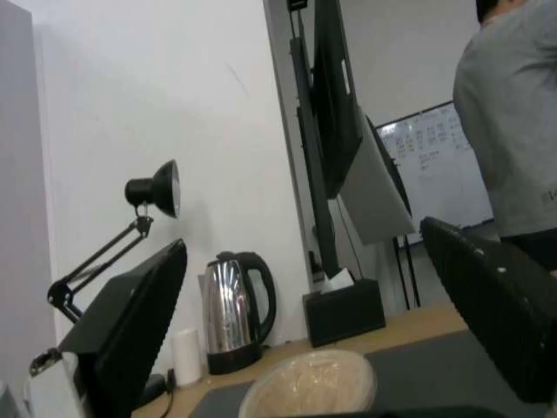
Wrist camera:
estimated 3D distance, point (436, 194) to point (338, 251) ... 105.4 cm
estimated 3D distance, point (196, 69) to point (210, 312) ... 61.3 cm
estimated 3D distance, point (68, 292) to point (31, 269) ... 32.0 cm
